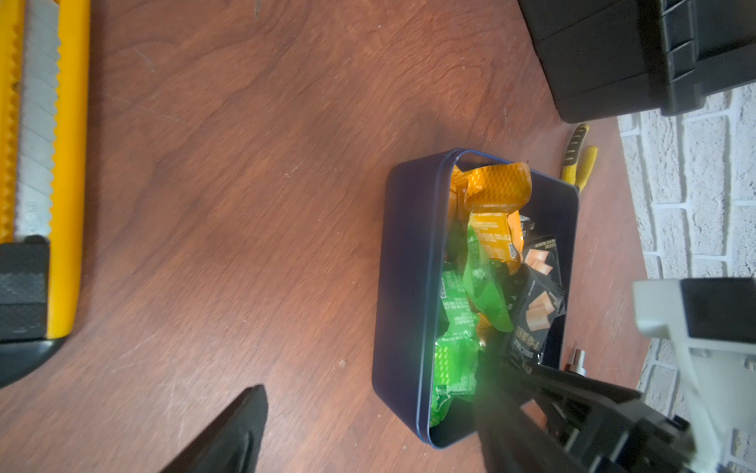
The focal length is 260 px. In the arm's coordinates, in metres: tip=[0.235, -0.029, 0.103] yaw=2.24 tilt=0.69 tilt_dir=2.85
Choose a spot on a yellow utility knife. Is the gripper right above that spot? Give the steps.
Yellow utility knife: pixel (61, 164)
Spot straight below the gripper: (294, 312)
Offset right in the image ≈ -0.093 m
Offset up in the image ≈ 0.077 m
Image right, in the arm's axes = (cos(yaw), sin(yaw)) = (cos(2.24), sin(2.24)) = (-0.620, 0.784)
Image up, in the arm's axes = (-sin(yaw), cos(yaw)) = (-0.784, -0.620)
Move = offset right * image right + offset up * image up = -0.093 * (-0.620, 0.784) + 0.077 * (-0.784, -0.620) = (-0.003, -0.121) m
Goal = tip + move = (0.235, -0.029) + (-0.003, -0.121) = (0.232, -0.150) m
Distance to move = sqrt((-0.003)^2 + (-0.121)^2) = 0.121 m
Lined up (within 0.02 m)? 0.121 >= 0.02, so no
